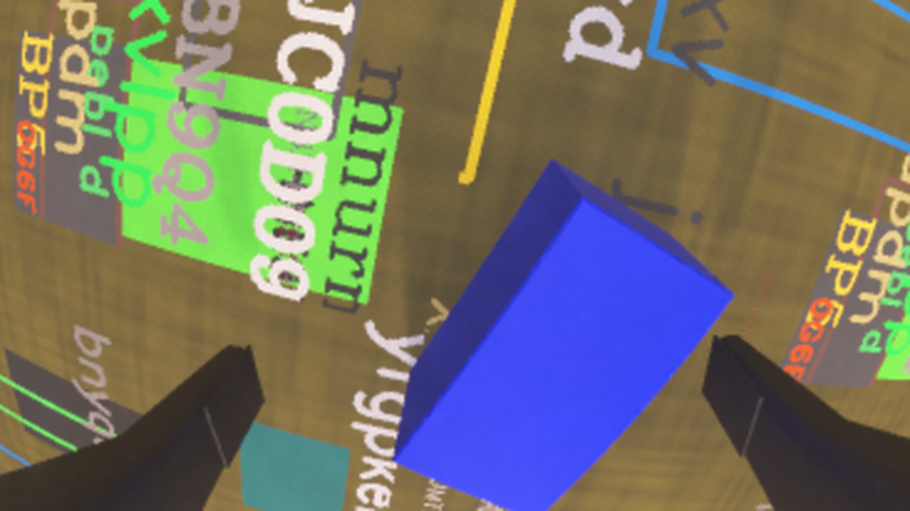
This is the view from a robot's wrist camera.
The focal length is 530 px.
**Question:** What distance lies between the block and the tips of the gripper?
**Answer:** 1.2 in

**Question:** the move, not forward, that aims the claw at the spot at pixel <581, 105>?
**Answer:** 0.9 in right, 2.3 in up

